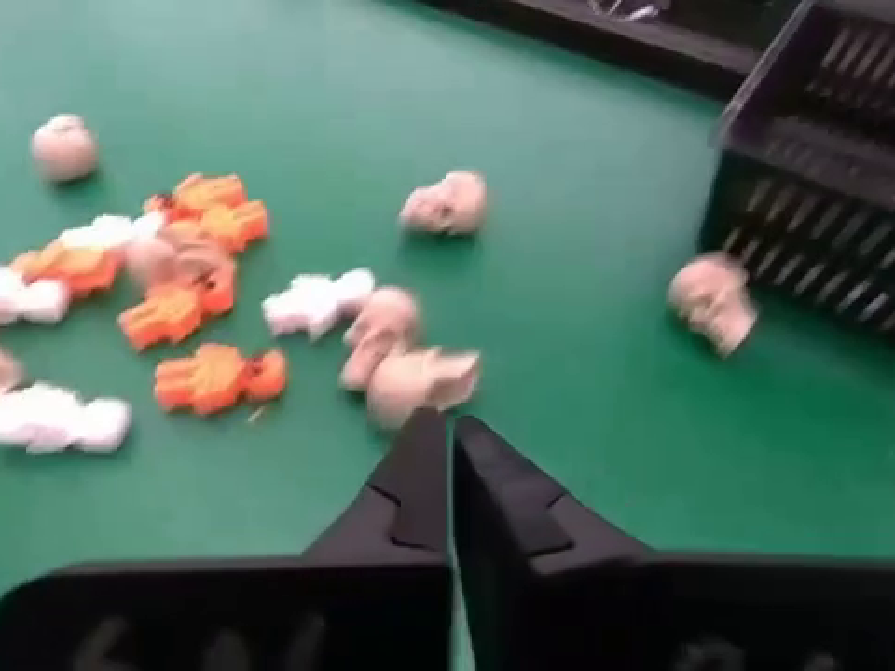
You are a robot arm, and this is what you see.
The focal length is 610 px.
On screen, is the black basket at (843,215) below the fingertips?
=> no
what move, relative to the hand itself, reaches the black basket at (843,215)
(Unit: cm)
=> right by 12.7 centimetres, up by 2.6 centimetres, forward by 9.0 centimetres
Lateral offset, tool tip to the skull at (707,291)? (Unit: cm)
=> right by 9.2 centimetres
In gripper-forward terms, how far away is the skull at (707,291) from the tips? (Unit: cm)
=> 9.5 centimetres
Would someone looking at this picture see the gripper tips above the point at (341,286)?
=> no
